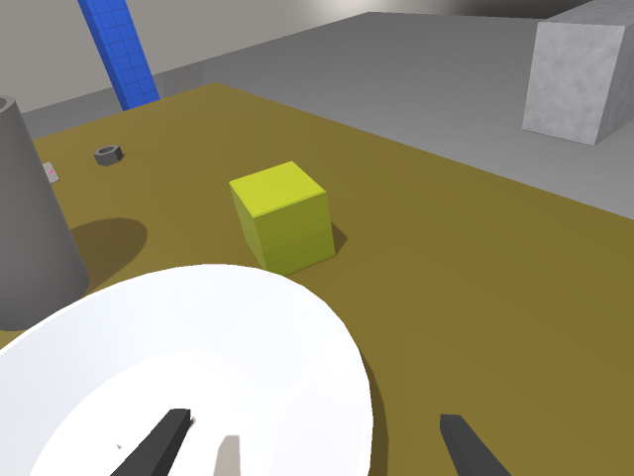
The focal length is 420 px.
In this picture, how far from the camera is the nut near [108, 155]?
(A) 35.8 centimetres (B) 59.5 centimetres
(A) 35.8 centimetres

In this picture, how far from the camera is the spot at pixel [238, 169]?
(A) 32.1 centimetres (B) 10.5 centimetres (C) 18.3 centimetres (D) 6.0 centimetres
(A) 32.1 centimetres

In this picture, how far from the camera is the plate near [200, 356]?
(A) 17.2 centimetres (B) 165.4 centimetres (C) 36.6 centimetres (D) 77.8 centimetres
(A) 17.2 centimetres

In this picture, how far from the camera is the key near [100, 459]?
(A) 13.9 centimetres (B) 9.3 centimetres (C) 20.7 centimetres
(A) 13.9 centimetres

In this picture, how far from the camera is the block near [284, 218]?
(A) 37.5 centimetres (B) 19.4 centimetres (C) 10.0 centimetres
(B) 19.4 centimetres

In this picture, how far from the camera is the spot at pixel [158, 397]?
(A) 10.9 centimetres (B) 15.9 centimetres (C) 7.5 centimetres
(B) 15.9 centimetres

